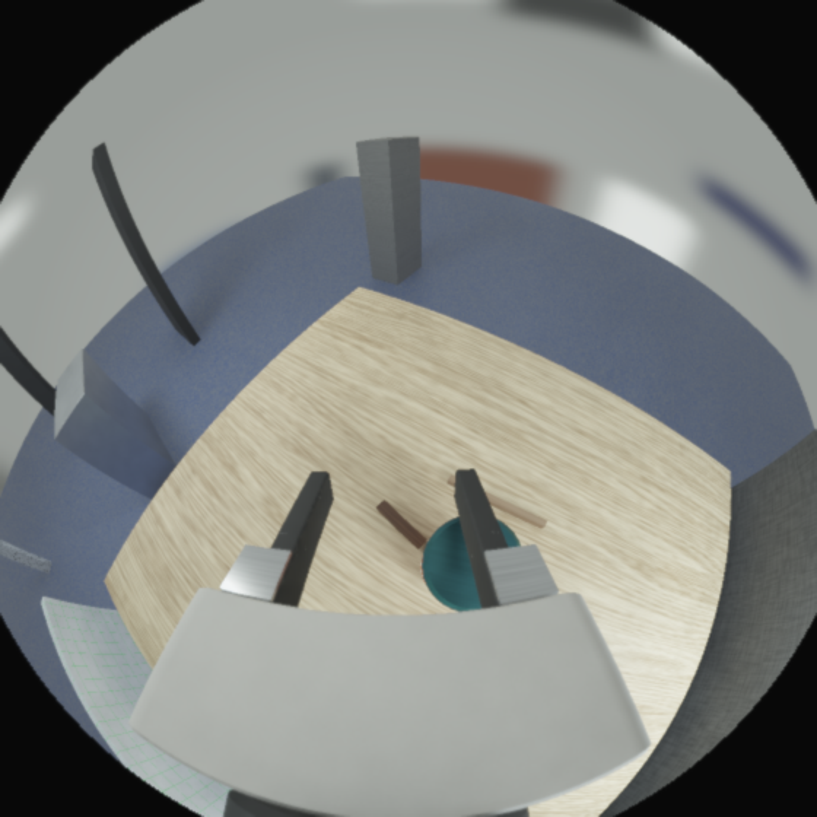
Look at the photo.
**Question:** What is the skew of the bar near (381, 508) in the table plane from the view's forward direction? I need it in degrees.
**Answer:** ~42 degrees

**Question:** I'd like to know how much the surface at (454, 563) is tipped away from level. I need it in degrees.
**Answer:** ~0 degrees

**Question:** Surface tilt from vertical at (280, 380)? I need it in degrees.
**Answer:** ~90 degrees

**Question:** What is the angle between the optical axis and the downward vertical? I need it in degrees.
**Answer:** ~33 degrees

